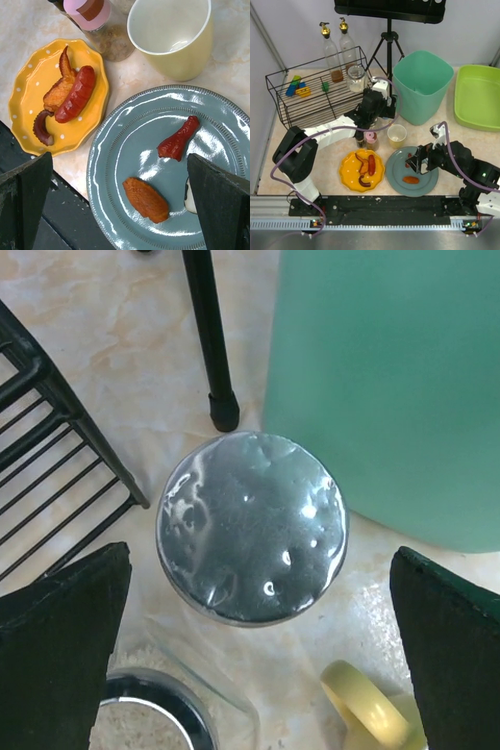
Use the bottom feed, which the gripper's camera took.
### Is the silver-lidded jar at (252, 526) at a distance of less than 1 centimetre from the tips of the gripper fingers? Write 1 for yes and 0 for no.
0

